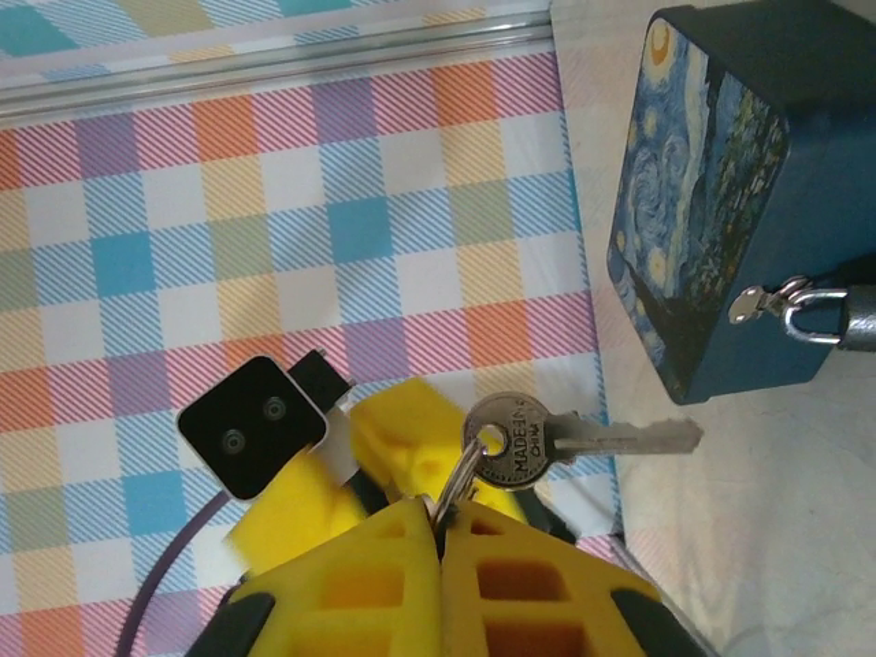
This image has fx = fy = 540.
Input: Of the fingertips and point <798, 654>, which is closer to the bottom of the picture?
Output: point <798, 654>
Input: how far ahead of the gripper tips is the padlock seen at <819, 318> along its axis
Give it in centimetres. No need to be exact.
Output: 15 cm
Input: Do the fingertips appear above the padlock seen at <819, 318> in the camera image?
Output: no
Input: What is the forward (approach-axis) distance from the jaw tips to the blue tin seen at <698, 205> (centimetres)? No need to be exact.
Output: 18 cm
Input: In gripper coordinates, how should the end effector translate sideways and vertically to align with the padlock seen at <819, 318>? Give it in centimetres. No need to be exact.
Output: 17 cm right, 3 cm down
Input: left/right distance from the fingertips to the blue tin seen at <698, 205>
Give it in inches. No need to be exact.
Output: 5 in right
